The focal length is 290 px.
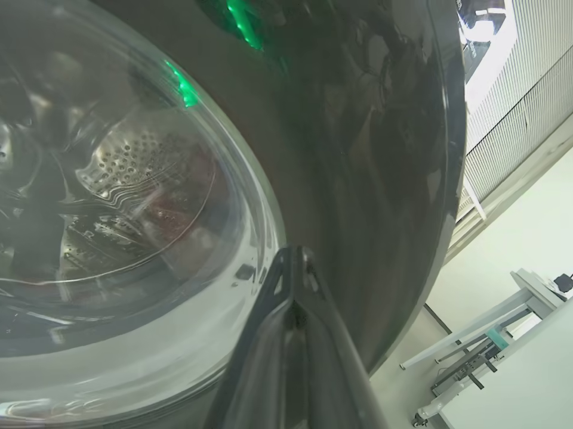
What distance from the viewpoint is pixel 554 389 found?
98.6cm

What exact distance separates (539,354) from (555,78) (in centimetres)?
177.0

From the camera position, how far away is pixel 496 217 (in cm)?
222.3

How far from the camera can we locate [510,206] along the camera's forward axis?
85.61 inches

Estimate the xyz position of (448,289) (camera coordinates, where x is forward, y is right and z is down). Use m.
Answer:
(2.309, 1.348, 0.621)

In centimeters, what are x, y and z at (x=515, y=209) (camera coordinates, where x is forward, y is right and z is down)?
(213.5, 177.5, -4.1)

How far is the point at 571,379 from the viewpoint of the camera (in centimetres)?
96.1

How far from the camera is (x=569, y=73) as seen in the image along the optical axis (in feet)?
5.829

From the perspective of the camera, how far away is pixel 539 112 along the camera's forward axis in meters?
1.929

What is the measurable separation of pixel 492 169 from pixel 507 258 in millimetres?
690

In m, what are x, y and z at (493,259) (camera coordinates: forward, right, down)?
(2.131, 1.603, 0.347)

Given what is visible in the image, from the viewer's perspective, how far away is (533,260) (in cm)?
193.9

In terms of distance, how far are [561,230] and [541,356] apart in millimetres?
1300

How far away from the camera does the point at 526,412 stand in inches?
40.22

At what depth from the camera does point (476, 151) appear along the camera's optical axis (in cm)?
195.0

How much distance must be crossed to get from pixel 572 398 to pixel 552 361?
0.135m
